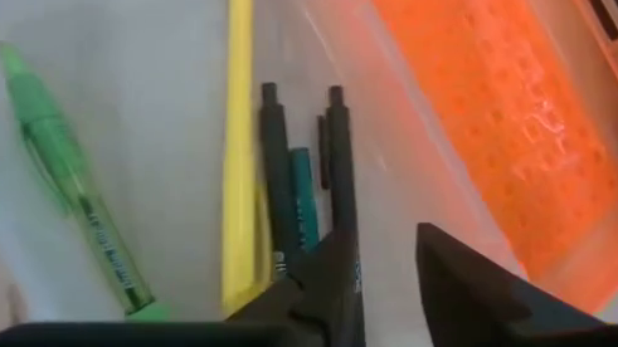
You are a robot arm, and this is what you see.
please estimate depth for the green pen located at 76,209
Answer in a sentence.
That's 14.3 centimetres.

Does the point at 437,33 lie farther from the camera than the yellow pen located at 239,128? Reply YES or NO.
YES

What's farther from the viewpoint: the point at 448,260 or the point at 190,203? Answer in a sentence.
That would be the point at 190,203.

10 centimetres — is the point at 23,255 closer than that to the camera? Reply YES or NO.
NO

Distance, the yellow pen located at 239,128 to the green pen located at 76,209? Tell me briefly.
Approximately 6.0 centimetres.

For this image, determine the depth of the point at 108,210. Answer in a sentence.
I'd say 14.9 centimetres.

